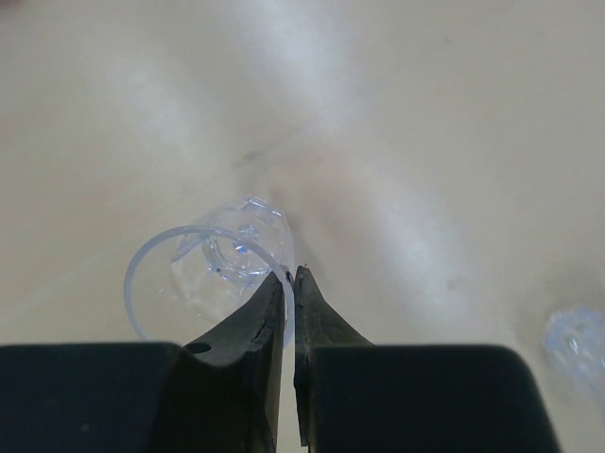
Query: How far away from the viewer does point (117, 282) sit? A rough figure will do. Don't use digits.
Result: Twenty-seven centimetres
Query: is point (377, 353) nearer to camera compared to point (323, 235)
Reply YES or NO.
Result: YES
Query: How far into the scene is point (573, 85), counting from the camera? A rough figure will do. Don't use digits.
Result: Twenty-two centimetres
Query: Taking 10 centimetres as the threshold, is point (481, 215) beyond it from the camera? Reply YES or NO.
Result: YES
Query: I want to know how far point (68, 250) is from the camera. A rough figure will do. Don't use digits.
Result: Twenty-six centimetres
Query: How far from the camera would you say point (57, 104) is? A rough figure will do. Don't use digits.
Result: Twenty-five centimetres
